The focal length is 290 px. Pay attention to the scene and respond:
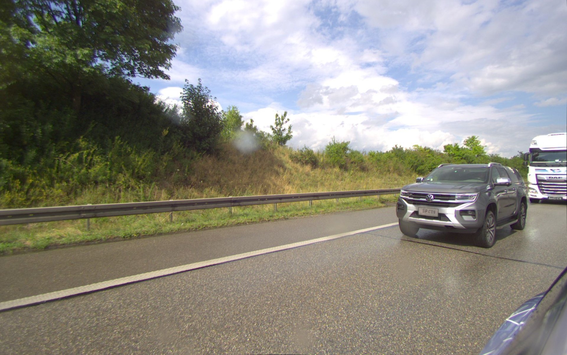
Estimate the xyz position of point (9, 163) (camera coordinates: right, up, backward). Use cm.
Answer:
(-791, 30, -857)

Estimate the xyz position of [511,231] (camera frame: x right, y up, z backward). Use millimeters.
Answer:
(6250, -1473, -7886)

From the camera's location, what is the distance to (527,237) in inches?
279

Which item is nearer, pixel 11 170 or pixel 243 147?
pixel 11 170

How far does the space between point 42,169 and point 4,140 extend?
159cm

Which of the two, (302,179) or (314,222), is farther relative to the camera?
(302,179)

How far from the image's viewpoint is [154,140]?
535 inches

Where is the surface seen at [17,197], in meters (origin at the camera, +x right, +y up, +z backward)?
(-7.56, -0.65, -8.44)

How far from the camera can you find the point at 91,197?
963cm

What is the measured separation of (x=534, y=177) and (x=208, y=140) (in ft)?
60.4

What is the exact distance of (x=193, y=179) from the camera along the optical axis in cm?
1308

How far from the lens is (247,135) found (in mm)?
22346

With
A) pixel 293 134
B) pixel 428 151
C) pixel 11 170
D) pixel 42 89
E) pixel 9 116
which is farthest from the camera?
pixel 428 151

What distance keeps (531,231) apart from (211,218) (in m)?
8.92

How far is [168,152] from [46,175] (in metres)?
5.02

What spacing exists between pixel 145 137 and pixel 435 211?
12120mm

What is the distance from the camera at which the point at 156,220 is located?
816cm

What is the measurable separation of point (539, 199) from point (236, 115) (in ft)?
103

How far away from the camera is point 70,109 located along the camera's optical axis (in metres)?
12.2

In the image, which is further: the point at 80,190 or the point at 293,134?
the point at 293,134

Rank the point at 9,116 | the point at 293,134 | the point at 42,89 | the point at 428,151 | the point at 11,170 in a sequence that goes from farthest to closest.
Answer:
the point at 428,151 → the point at 293,134 → the point at 42,89 → the point at 9,116 → the point at 11,170

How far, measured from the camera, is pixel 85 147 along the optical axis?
10.6 m

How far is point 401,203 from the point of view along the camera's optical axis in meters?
7.11
